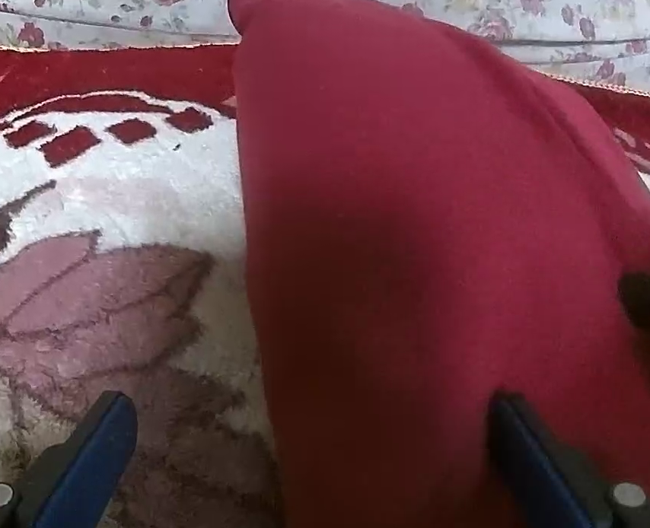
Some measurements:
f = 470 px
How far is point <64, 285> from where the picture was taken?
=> Somewhere near 15.0 cm.
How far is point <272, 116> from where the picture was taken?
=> Somewhere near 14.3 cm.
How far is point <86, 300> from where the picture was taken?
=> Somewhere near 14.8 cm.
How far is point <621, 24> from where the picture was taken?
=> Somewhere near 35.1 cm.
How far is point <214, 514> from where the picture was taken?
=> Somewhere near 11.5 cm.
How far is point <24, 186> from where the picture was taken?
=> Somewhere near 17.8 cm.
